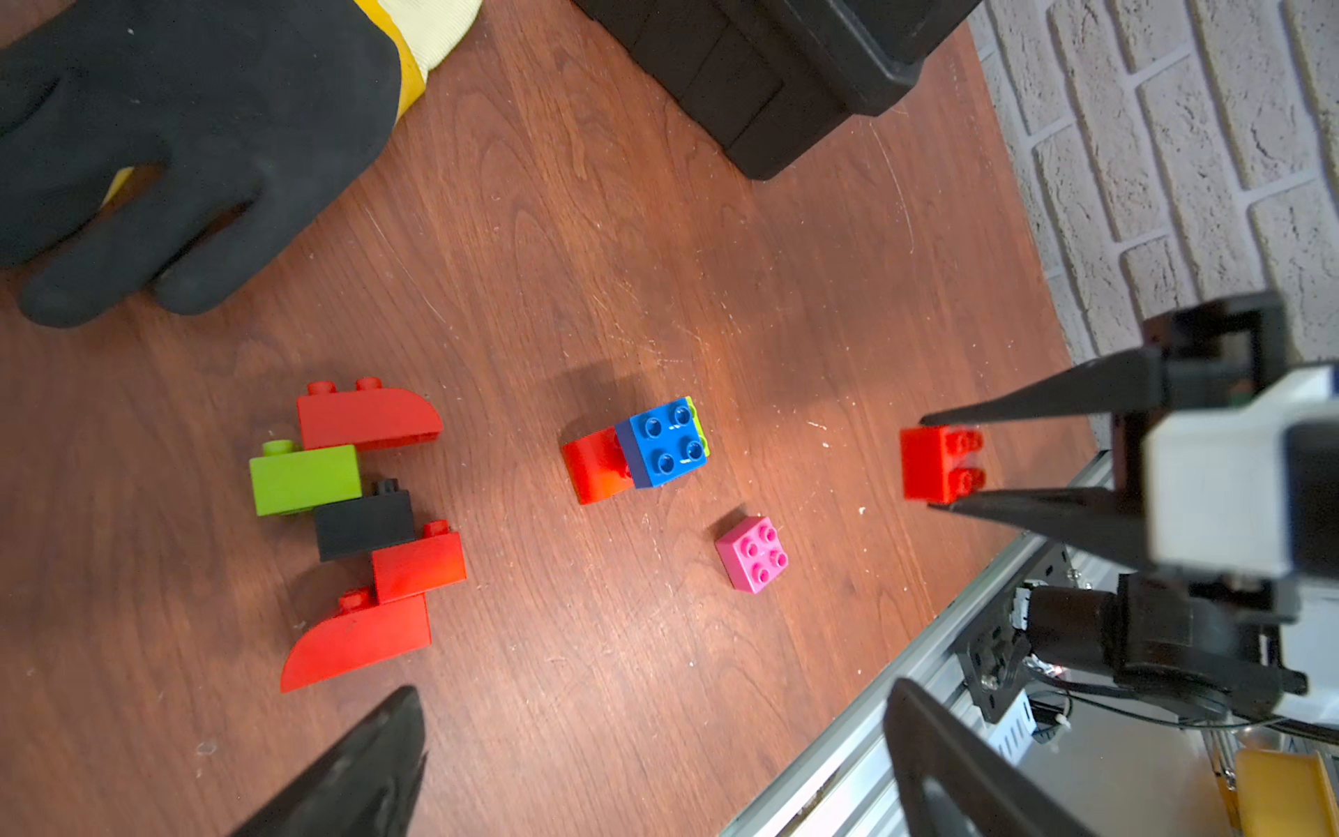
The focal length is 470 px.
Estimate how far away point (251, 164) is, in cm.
18.0
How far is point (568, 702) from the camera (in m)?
0.236
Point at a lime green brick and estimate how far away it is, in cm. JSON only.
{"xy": [300, 480], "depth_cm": 16.9}
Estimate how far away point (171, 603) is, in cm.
17.2
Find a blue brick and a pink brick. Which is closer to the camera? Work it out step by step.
Blue brick: pixel (662, 443), depth ≈ 21.3 cm
Pink brick: pixel (750, 550), depth ≈ 27.6 cm
Compare the depths: 21.3 < 27.6
Closer: blue brick
